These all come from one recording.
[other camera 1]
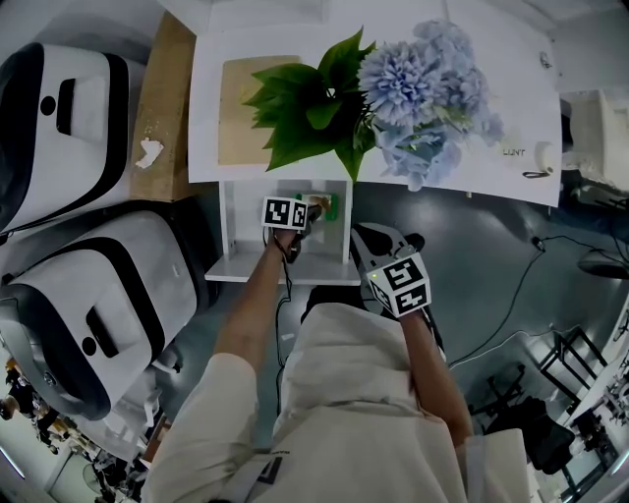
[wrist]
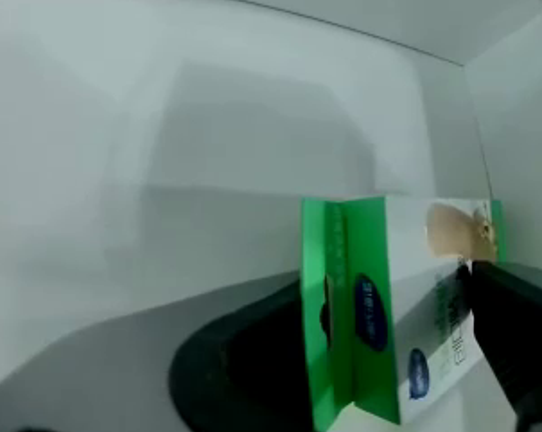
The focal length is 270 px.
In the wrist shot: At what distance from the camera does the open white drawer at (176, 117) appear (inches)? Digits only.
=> 4.5
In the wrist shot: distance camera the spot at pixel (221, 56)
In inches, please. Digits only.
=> 4.6
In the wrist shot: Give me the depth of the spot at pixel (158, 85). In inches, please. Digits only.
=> 4.4
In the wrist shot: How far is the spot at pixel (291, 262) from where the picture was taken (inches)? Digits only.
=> 4.5
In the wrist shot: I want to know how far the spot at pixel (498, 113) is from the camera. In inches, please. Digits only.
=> 4.5
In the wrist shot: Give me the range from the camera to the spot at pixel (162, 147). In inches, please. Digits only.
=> 4.4
